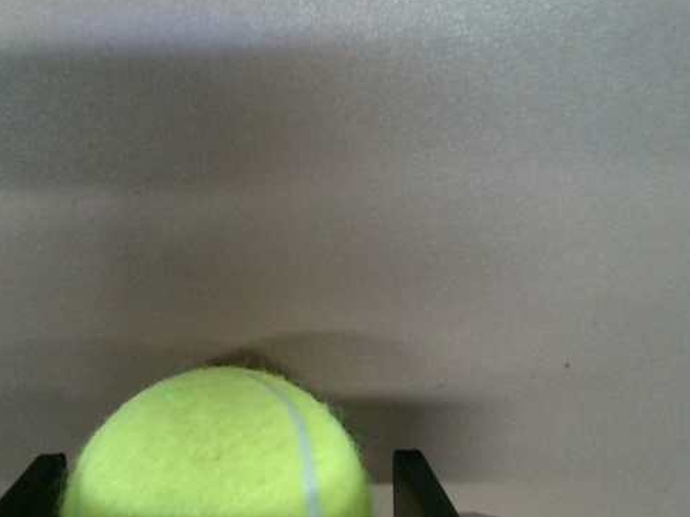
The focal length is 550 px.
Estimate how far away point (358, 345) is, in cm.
13.7
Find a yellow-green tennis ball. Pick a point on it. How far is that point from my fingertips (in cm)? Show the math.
Where the fingertips would meet: pixel (232, 467), depth: about 16.4 cm
Yellow-green tennis ball: pixel (218, 493), depth: about 10.7 cm
Ahead = object depth - fingertip depth = 10.7 - 16.4 = -5.7 cm
Right of the fingertips: about 0.1 cm
Down from the fingertips: about -1.6 cm
Distance = sqrt(ahead^2 + right^2 + down^2) = sqrt((-5.7)^2 + 0.1^2 + (-1.6)^2) = 5.9 cm
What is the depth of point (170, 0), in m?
0.11
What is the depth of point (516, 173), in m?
0.12
